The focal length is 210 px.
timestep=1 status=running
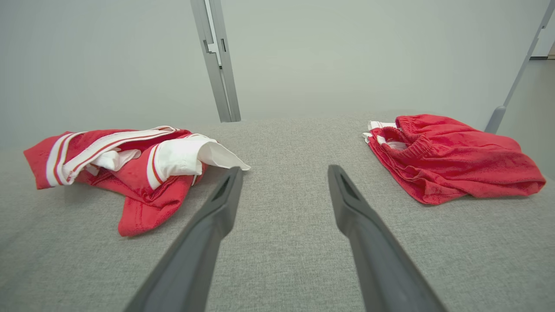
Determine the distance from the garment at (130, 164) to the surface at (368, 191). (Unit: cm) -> 28.5 centimeters
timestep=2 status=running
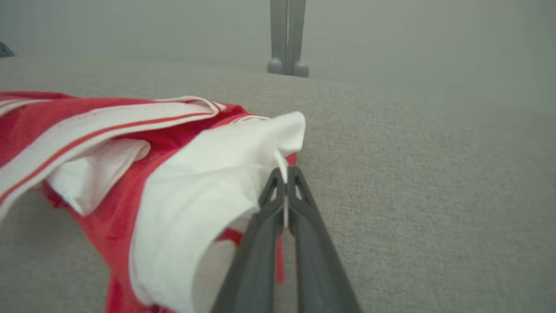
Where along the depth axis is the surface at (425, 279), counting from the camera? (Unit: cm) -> 12.6 centimeters
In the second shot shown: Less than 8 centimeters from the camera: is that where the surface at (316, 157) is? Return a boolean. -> false
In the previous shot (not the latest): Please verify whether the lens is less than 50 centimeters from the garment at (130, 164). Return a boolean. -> true
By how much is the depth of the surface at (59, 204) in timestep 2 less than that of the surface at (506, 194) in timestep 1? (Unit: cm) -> 8.2 centimeters
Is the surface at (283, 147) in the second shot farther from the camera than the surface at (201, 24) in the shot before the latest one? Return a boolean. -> false
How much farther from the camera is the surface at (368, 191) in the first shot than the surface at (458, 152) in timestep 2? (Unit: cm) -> 5.4 centimeters
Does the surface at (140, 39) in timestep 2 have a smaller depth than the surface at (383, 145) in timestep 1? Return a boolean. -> false
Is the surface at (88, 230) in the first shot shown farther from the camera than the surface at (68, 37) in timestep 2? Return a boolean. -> false
